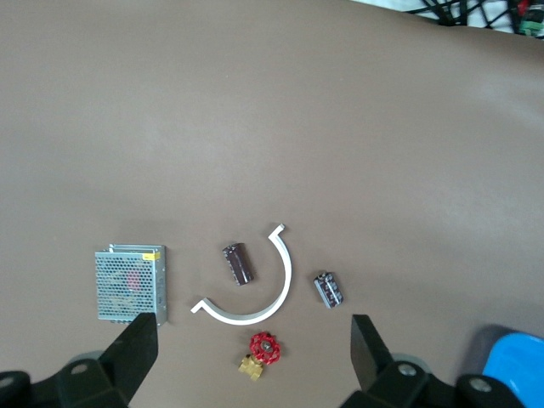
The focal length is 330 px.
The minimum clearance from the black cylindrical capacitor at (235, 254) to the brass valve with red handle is 8.1 cm.
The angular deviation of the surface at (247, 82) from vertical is 90 degrees.
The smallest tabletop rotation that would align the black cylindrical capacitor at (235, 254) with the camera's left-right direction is 66 degrees.
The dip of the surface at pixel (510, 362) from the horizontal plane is 1 degree.
